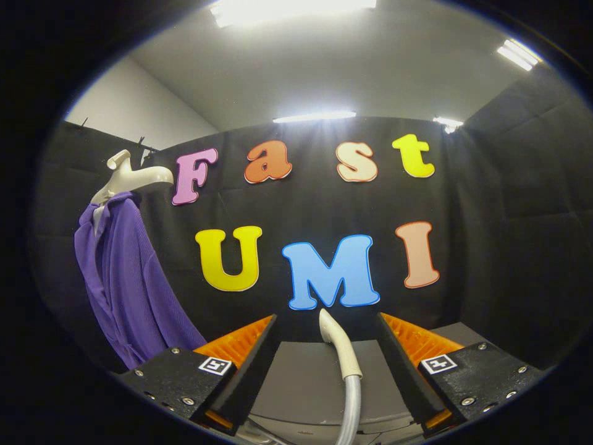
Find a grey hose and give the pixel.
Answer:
[350, 411]

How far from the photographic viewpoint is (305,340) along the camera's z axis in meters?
0.679

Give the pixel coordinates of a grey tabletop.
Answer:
(303, 383)

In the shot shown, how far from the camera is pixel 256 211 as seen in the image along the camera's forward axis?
2.758 ft

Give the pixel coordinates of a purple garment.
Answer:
(127,282)

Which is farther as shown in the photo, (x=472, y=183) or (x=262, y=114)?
(x=262, y=114)

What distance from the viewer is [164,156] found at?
39.96 inches

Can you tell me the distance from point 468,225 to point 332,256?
58.7 centimetres

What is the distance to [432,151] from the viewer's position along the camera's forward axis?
2.509 feet

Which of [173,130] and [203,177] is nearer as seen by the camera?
[203,177]

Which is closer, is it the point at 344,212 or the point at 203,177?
the point at 344,212

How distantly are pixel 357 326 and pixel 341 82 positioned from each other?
2.756 meters

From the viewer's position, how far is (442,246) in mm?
669

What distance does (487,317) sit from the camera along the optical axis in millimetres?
422

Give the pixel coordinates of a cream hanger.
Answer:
(133, 176)

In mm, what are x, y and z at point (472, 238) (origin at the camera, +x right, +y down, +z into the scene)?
(689, 65, 575)

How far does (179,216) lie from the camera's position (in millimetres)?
883

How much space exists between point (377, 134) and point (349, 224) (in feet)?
1.759

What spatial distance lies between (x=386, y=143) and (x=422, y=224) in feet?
1.509

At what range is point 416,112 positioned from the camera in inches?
86.00

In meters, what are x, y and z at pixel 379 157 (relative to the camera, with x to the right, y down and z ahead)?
(0.358, -0.340, 0.806)
